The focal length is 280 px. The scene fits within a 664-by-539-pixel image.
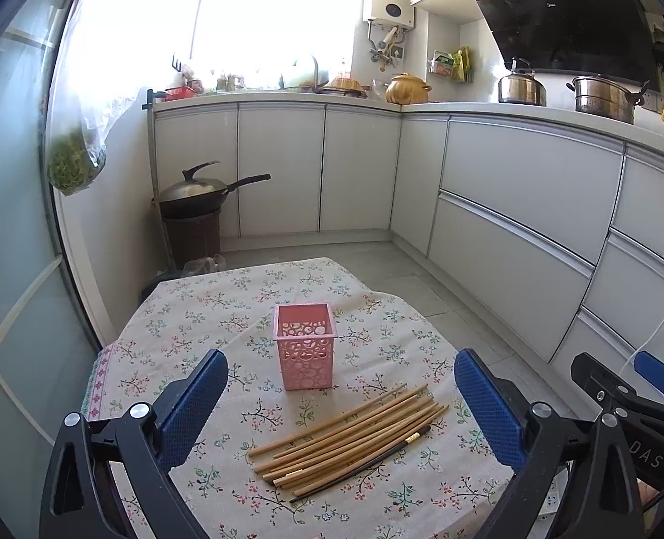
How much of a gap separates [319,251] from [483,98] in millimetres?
1396

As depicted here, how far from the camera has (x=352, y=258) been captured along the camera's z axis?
141.0 centimetres

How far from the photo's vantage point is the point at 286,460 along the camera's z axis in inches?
10.56

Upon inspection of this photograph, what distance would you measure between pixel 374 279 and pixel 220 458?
40.84 inches

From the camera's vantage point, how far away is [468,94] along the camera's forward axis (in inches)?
55.17

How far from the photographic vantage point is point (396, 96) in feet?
3.937

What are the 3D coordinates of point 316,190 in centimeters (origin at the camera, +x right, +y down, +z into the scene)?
(-7.9, -39.7, 136.3)

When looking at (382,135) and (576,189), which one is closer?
(576,189)

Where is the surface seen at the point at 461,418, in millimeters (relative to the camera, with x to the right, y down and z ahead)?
(181, 210, 324)

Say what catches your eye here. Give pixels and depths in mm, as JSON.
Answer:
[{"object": "pink perforated holder", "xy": [303, 352], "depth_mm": 341}, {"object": "flowered tablecloth", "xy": [198, 323], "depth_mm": 476}, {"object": "wok", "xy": [198, 192], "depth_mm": 929}]

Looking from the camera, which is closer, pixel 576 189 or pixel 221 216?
pixel 576 189

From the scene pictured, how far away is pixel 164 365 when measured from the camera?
38.1cm

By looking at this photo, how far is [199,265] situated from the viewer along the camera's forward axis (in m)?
0.898

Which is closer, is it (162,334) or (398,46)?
(162,334)

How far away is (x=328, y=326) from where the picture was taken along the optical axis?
0.375m

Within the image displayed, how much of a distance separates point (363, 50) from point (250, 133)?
112.9cm

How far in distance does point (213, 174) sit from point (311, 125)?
0.511 meters

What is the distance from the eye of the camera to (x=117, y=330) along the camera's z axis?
66.4 cm
